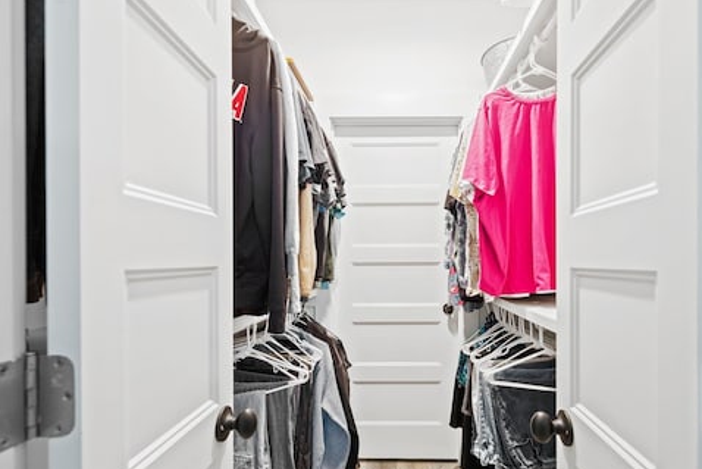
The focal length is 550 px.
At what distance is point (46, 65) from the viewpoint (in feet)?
1.96

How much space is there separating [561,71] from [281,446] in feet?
4.13

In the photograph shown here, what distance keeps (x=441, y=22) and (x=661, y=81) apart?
9.25 feet

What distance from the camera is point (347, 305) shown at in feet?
10.9

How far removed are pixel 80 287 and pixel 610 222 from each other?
28.3 inches

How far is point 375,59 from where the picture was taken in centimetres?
330

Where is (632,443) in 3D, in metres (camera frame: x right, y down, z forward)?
(0.40, 0.29, 0.74)

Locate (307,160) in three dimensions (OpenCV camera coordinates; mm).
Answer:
(-132, -226, 1742)

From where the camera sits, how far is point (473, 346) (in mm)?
2384

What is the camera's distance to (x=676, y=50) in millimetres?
616

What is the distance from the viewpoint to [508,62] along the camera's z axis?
6.66 ft

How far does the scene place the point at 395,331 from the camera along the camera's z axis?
10.8 ft

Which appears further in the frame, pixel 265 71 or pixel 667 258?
pixel 265 71

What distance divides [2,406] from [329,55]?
9.92 feet

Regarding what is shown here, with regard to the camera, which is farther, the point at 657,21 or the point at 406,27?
the point at 406,27

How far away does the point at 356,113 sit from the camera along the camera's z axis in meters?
3.27

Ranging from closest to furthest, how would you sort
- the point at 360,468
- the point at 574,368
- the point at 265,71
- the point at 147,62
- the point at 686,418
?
the point at 686,418 < the point at 147,62 < the point at 574,368 < the point at 265,71 < the point at 360,468

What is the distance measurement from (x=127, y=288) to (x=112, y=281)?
0.16 feet

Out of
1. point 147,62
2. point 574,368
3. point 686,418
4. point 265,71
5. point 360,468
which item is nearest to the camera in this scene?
point 686,418

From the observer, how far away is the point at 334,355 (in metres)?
2.42

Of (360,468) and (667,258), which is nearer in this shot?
(667,258)

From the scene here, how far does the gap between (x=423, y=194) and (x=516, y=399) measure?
1840 mm

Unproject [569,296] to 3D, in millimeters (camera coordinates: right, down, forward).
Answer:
(422, 119, 1037)
